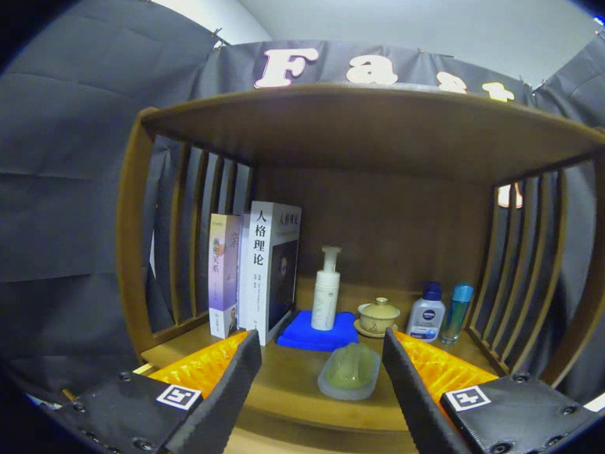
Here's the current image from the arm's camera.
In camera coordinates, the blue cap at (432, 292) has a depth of 39.2 cm.
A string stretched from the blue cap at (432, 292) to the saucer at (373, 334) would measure 13.9 cm.
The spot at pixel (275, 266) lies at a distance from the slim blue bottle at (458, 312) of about 33.6 cm.
